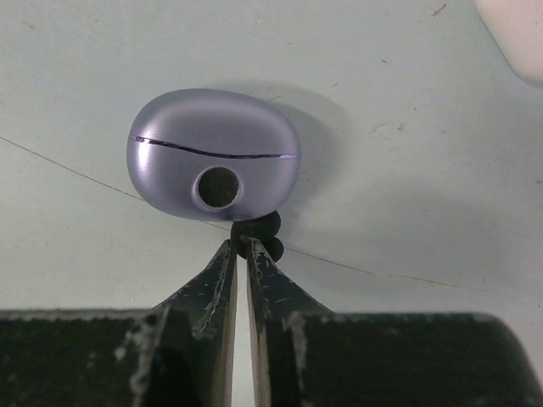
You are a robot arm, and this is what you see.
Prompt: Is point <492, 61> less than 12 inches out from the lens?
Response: Yes.

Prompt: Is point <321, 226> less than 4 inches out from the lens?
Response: No.

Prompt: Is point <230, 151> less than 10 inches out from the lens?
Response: Yes.

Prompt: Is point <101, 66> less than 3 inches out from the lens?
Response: No.

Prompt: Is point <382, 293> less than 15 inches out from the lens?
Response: Yes.

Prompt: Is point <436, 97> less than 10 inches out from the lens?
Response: Yes.

